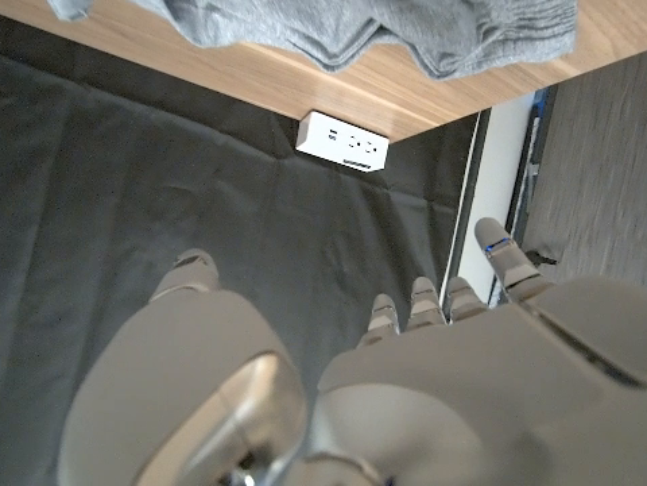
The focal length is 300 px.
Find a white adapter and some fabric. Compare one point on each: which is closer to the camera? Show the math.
White adapter: pixel (332, 139), depth ≈ 46.8 cm
Fabric: pixel (467, 35), depth ≈ 19.4 cm
Compare the depths: 19.4 < 46.8
Closer to the camera: fabric
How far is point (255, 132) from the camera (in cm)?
49.5
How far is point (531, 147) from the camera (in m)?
1.607
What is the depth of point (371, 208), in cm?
56.9
